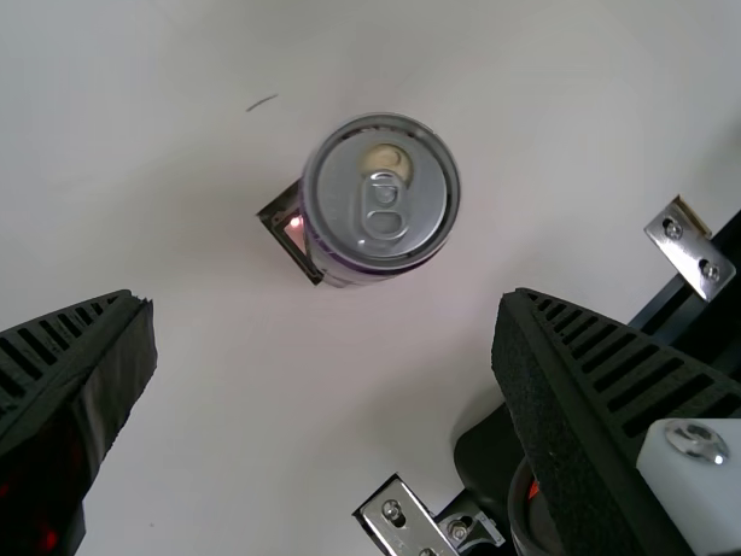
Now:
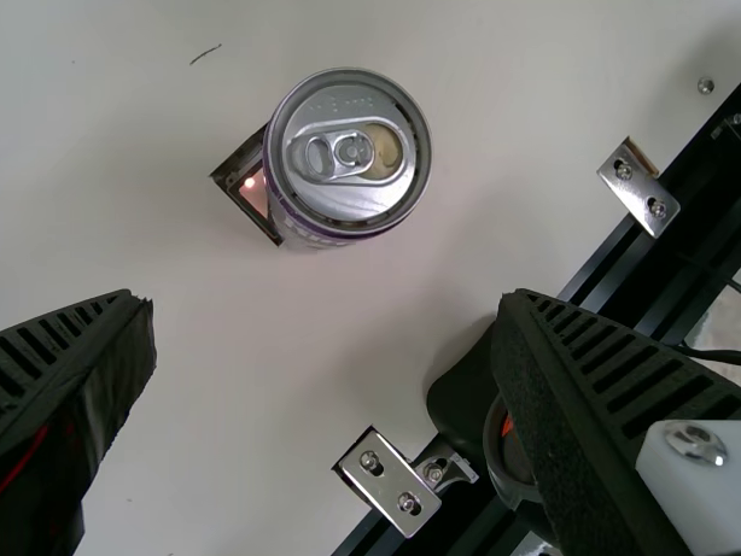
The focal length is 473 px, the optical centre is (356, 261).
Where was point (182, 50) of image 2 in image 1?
[242, 98]
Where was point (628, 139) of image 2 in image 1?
[678, 198]
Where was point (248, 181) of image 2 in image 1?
[293, 220]
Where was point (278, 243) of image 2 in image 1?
[316, 281]
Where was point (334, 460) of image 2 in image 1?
[356, 505]
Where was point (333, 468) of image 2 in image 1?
[354, 514]
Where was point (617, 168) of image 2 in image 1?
[666, 226]
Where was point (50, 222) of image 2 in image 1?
[109, 247]
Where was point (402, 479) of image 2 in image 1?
[424, 533]
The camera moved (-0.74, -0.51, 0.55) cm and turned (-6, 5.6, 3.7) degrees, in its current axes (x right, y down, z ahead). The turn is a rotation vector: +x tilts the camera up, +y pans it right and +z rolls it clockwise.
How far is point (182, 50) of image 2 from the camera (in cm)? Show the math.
Same point in image 1: (242, 98)
Lens distortion: small
Without the rotation = (242, 98) rotated by (6, -5.6, -3.7) degrees = (173, 44)
Parallax in x = 173 - 182 = -9 px, too small to triangulate
Depth by eye ≈ 28.7 cm
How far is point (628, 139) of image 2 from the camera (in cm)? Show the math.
Same point in image 1: (678, 198)
Lens distortion: small
Without the rotation = (678, 198) rotated by (6, -5.6, -3.7) degrees = (614, 133)
Parallax in x = 614 - 628 = -14 px
Pixels from centre = 614 - 356 = 258 px
Depth = (focal length × move right - pixels from centre × move ahead) / parallax = (473 × (-0.74) - 258 × 0.55) / (-14) = (-350.02 - 141.9) / (-14) = -491.92 / (-14) = 35.1 cm
